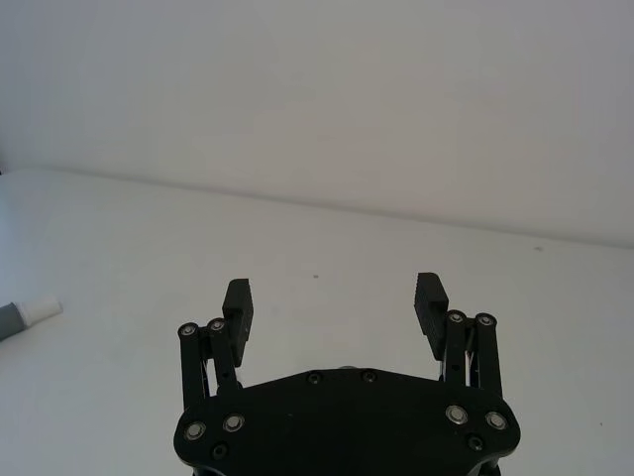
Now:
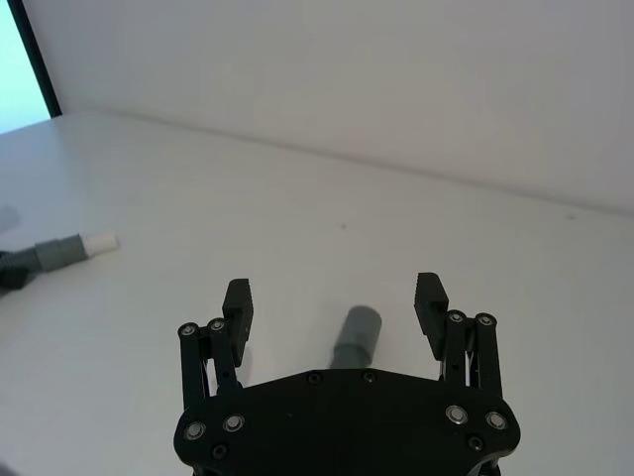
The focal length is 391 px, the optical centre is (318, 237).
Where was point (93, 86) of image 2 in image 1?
[39, 139]
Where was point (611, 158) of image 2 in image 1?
[571, 189]
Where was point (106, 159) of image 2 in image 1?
[52, 214]
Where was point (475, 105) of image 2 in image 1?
[437, 144]
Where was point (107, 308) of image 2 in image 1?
[46, 388]
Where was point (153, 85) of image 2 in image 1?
[105, 136]
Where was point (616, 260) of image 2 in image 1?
[592, 289]
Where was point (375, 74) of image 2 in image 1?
[337, 118]
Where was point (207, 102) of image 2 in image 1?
[164, 151]
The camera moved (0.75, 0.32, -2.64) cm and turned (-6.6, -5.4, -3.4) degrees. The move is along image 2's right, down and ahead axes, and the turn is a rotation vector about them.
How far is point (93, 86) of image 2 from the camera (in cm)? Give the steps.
In image 1: (39, 139)
Lens distortion: small
Without the rotation = (39, 139) rotated by (6.6, 5.4, 3.4) degrees = (90, 82)
Disparity in y = 82 - 86 = -4 px, too small to triangulate
Estimated depth ~ 70.5 cm
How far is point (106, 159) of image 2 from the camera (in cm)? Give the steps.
In image 1: (52, 214)
Lens distortion: small
Without the rotation = (52, 214) rotated by (6.6, 5.4, 3.4) degrees = (102, 157)
Disparity in x = 102 - 106 = -4 px, too small to triangulate
Estimated depth ~ 57.2 cm
